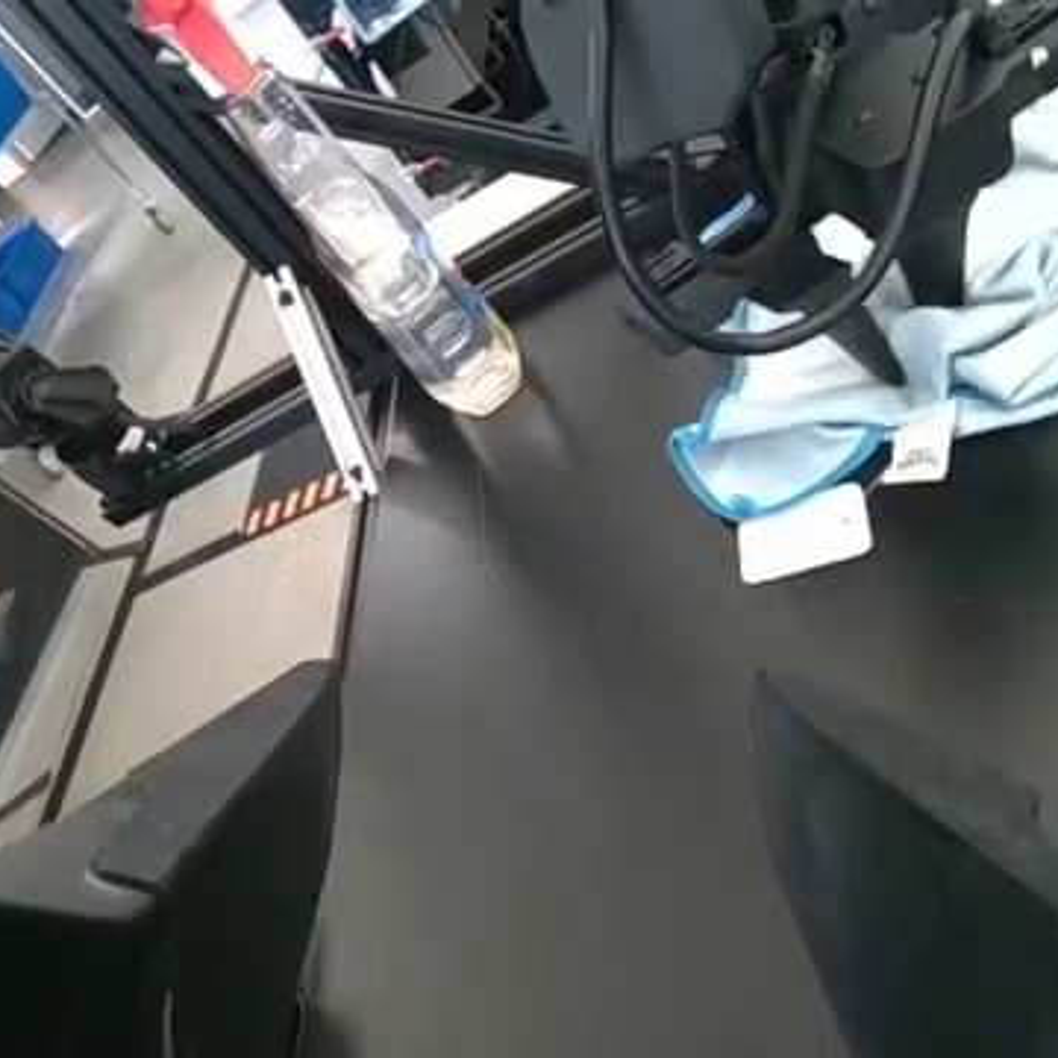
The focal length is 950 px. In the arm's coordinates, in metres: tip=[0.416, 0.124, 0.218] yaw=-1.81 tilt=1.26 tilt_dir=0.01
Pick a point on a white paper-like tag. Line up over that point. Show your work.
White paper-like tag: at (818, 533)
Going straight down, the gripper lands: below the picture
Error right in the picture ≈ 0.002 m
Error up in the picture ≈ 0.204 m
Picture right, in the arm's axes = (cos(yaw), sin(yaw)) = (cos(-1.81), sin(-1.81)) = (-0.237, -0.972)
Picture up, in the arm's axes = (-sin(yaw), cos(yaw)) = (0.972, -0.237)
Move = error right × picture right + error up × picture up = 0.002 × (-0.237, -0.972) + 0.204 × (0.972, -0.237) = (0.198, -0.050) m
Target = tip + move = (0.416, 0.124) + (0.198, -0.050) = (0.614, 0.074) m
Distance to move = √(0.198² + (-0.050)²) = 0.204 m
Already lined up (within 0.02 m)? 0.204 ≥ 0.02, so no
